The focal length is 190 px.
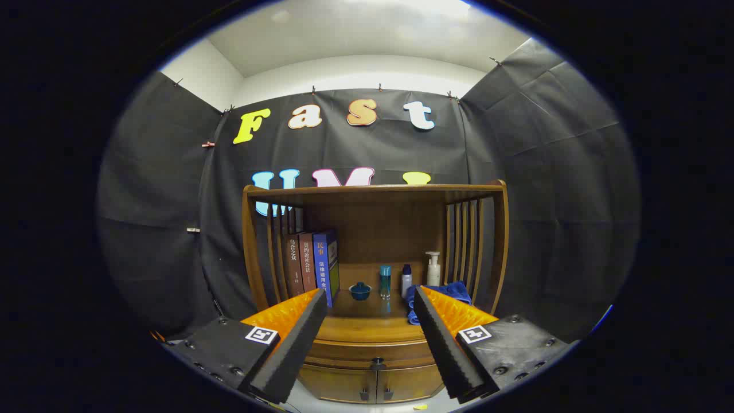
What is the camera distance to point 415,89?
4.117 ft

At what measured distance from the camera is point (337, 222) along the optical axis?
69.3 centimetres

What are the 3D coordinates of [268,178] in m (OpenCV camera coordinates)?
(-0.649, -0.255, 1.036)

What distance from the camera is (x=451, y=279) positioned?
614 mm

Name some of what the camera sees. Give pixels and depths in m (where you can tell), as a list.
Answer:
- white pump bottle (433, 269): 0.592 m
- small blue lidded bowl (360, 291): 0.557 m
- wooden cabinet (375, 339): 0.340 m
- small dark knob (377, 362)
- blue cloth (458, 291): 0.454 m
- top shelf (373, 192): 0.358 m

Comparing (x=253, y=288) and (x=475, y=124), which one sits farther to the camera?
(x=475, y=124)

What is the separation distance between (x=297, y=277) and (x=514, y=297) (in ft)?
3.484

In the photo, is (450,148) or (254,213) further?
(450,148)

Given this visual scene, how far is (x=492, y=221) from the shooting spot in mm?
913

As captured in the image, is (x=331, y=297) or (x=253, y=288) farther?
(x=331, y=297)

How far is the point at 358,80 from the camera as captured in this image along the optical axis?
1.244m

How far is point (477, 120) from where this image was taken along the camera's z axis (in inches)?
44.57

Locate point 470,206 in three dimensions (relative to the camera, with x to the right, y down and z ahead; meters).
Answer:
(0.291, -0.026, 0.499)

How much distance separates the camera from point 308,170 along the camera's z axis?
3.540 ft

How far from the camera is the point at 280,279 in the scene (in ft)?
1.580

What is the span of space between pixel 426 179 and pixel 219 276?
1.599 metres

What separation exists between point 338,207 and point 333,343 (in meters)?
0.527

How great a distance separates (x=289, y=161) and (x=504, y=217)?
1165 mm
